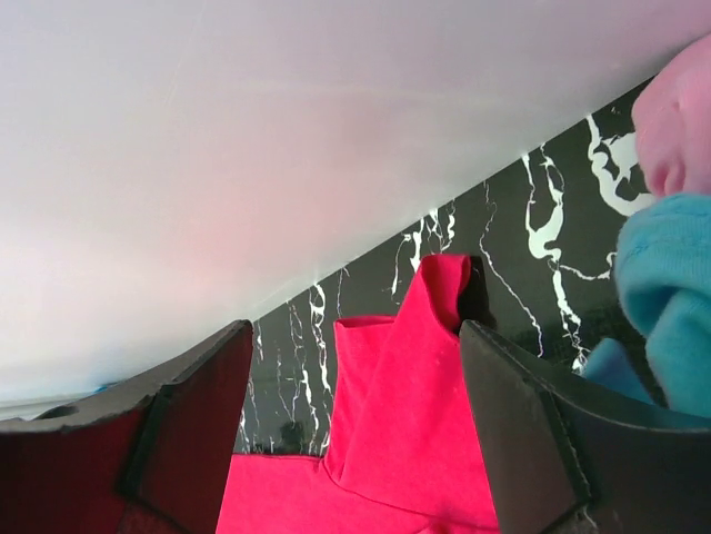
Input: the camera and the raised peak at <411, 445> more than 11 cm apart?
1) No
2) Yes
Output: 2)
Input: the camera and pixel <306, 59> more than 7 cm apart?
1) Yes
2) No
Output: 1)
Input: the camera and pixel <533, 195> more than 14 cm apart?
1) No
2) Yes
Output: 2)
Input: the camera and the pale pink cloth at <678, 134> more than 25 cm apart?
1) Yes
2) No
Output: 2)
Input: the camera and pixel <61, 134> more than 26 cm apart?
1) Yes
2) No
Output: 2)
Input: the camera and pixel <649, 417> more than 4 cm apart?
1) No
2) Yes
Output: 2)
